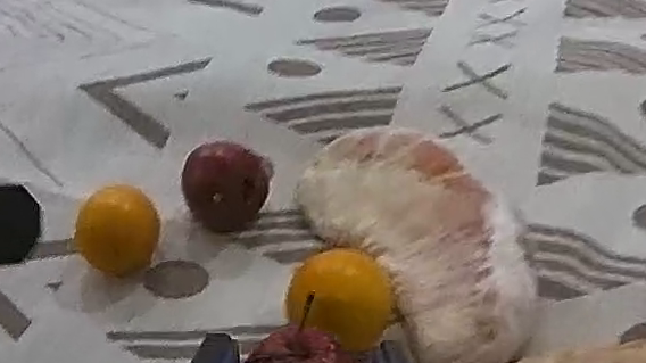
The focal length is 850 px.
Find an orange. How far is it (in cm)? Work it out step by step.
Position in the image: (119, 227)
Opposite edges: (103, 271), (132, 186)
Apparent size = sqrt((132 - 103)**2 + (271 - 186)**2) = 90 px
Real size ~ 2.4 cm
Depth = focal length * real size / apparent size = 850 * 2.4 / 90 = 22.7 cm
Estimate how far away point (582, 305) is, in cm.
19.8
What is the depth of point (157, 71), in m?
0.302
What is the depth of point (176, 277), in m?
0.225
